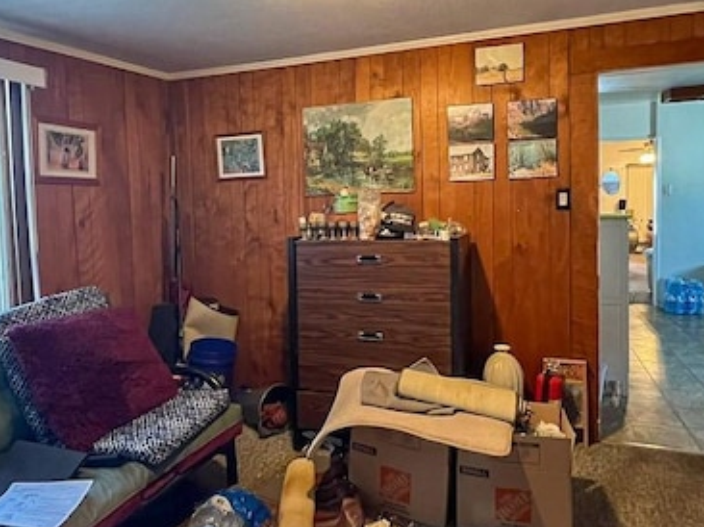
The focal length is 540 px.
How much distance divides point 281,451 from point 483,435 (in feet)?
4.50

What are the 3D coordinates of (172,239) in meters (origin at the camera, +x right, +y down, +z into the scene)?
(-1.28, -0.18, 3.92)

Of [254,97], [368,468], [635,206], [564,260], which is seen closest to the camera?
[368,468]

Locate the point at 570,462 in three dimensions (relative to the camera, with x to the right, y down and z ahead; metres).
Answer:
(0.85, 0.77, 2.16)

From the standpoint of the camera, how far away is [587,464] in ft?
9.29

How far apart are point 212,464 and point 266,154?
75.5 inches

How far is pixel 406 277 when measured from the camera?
2885mm

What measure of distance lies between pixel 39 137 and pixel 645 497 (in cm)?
352

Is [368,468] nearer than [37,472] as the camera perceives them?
No

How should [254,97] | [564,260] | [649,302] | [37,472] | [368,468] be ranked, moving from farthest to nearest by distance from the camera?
[649,302], [254,97], [564,260], [368,468], [37,472]

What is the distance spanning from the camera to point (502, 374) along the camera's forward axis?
275cm

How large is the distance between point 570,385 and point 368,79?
7.00ft

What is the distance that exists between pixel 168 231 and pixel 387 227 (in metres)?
1.74

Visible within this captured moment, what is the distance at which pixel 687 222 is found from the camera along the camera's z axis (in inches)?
249

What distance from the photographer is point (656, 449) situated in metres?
2.97

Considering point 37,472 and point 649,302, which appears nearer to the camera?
point 37,472

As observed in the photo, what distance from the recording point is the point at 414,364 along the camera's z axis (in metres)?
2.84

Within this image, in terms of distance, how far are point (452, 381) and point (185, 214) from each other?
7.82ft

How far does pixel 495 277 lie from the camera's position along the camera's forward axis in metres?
3.19

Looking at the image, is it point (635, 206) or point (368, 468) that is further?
point (635, 206)

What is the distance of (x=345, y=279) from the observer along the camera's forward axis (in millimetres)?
3011

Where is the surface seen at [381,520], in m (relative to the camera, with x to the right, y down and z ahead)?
(0.13, 1.08, 2.39)

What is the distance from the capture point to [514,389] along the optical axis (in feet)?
8.59
